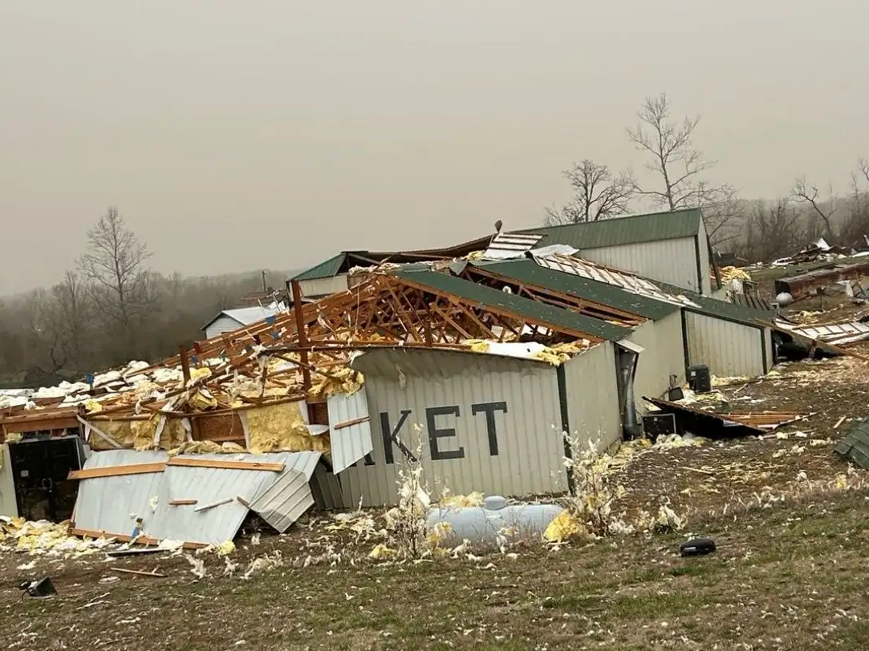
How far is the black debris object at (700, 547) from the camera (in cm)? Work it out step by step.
Endpoints: (679, 549), (716, 545)
Physical span: about 39.7 cm
Span in the image = sqrt((716 - 679)^2 + (549 - 545)^2) = 37 px
Focal length: about 750 px
Distance from the camera = focal length * physical span / span in the image = 750 * 39.7 / 37 = 804.7 cm
